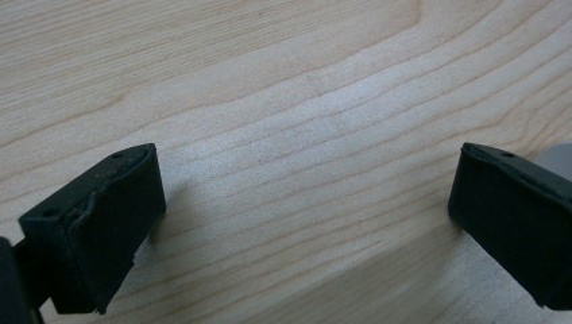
[request] camera to pixel (530, 97) distance pls
In centimetres, please. No need to be exact.
[reply] 11 cm.
[request] is pixel (277, 277) behind pixel (420, 65) depth-wise
[reply] No.
[request] camera to pixel (232, 80) distance pls
In centimetres, please. No need to be exact.
[reply] 11 cm.
[request] what is distance between pixel (232, 80) and pixel (216, 212)
In centimetres, please. No need to be exact.
[reply] 5 cm.
[request] Camera distance of pixel (370, 258)? In centimetres, please. No need to be exact.
[reply] 9 cm.
[request] Give the depth of pixel (216, 212) relative to the camera. In centimetres, please. No need to be exact.
[reply] 9 cm.
[request] How far into the scene is pixel (247, 288), counting from the camera? In centimetres, please. No need to be exact.
[reply] 9 cm.
